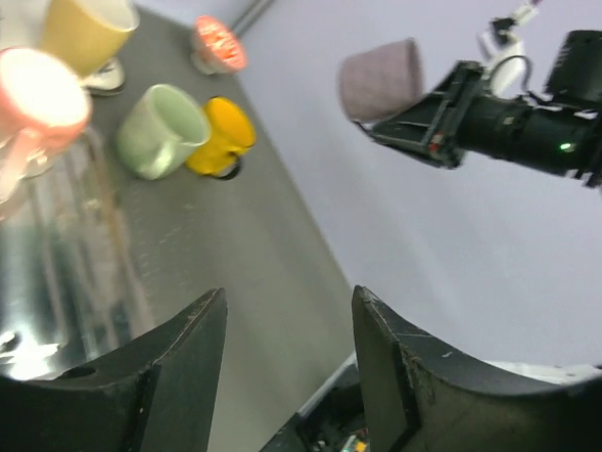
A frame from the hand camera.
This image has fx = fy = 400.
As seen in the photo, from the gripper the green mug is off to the left.
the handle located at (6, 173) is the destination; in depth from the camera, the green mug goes closer
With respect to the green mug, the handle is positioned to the left in the frame.
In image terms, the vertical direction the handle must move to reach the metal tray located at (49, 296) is down.
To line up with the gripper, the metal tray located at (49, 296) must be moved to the right in this image.
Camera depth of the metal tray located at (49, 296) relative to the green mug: closer.
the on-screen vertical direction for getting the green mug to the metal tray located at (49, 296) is down
